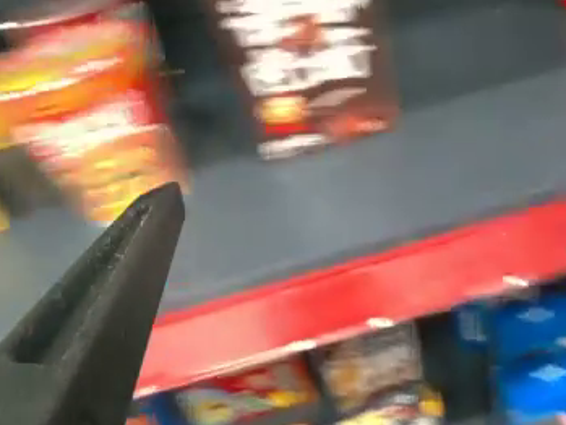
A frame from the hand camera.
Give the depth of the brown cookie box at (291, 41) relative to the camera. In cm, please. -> 33.9 centimetres
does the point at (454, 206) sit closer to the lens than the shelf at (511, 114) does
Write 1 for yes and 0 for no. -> 1
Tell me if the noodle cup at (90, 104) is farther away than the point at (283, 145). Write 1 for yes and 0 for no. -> 0
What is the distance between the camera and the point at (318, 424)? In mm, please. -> 590 millimetres
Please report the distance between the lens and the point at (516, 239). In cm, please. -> 29.8 centimetres
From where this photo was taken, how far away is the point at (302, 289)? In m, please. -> 0.301 metres
